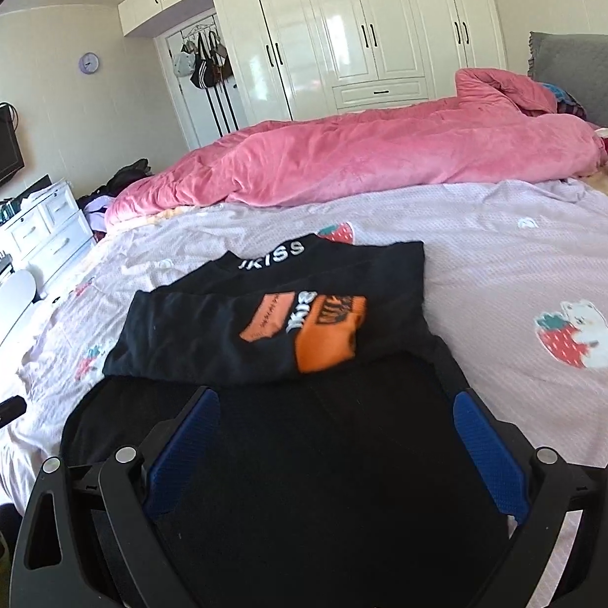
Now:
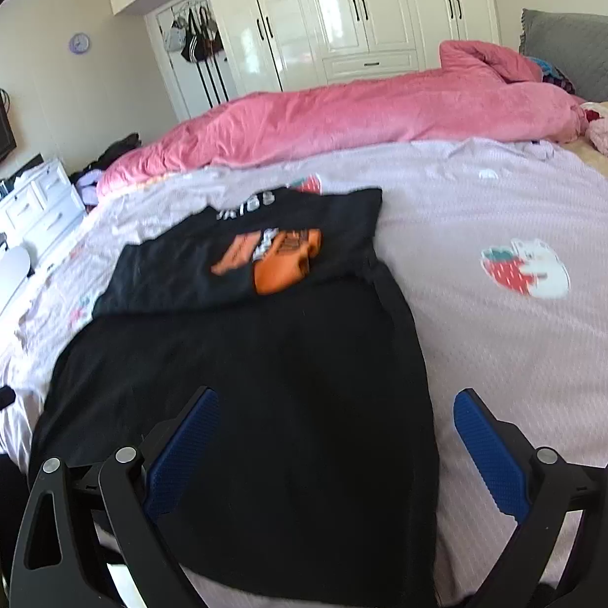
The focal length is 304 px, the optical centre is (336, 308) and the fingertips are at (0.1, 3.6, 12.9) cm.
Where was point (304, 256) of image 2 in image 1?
[352, 330]
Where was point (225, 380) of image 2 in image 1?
[269, 475]
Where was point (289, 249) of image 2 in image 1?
[331, 319]
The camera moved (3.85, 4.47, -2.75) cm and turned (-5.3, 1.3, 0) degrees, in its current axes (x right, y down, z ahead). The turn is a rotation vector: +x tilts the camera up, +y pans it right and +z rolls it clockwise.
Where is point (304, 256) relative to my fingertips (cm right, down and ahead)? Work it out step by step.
In image 1: (352, 330)
Lens distortion: small
With the camera's turn undone = (352, 330) rotated by (5.3, -1.3, 0) degrees = (345, 302)
Shift in y = 302 - 256 = 46 px
Pixels from centre = 302 - 308 = -6 px
Depth = (focal length * move down - pixels from centre * move ahead) / shift = (304 * 4.47 - (-6) * (-2.75)) / 46 = (1358.88 - 16.5) / 46 = 1342.38 / 46 = 29.2 cm
Right of the camera = (x - centre x) * depth / focal length = (304 - 336) * 29.2 / 304 = -3.1 cm
Down from the camera = (y - centre y) * depth / focal length = (256 - 308) * 29.2 / 304 = -5.0 cm
From the fingertips = (right, down, depth) - fingertips = (-3.1, -5.0, 29.2) - (0.1, 3.6, 12.9) = (-3.2, -8.6, 16.3) cm
Between the fingers? no
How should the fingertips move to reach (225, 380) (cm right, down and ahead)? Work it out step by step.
In image 1: (269, 475)
Lens distortion: too large to triangulate
Depth by eye ≈ 21.6 cm
Right of the camera ≈ -8.4 cm
Down from the camera ≈ 5.4 cm
From the fingertips = (right, down, depth) - fingertips = (-8.4, 5.4, 21.6) - (0.1, 3.6, 12.9) = (-8.5, 1.8, 8.7) cm
Between the fingers? no
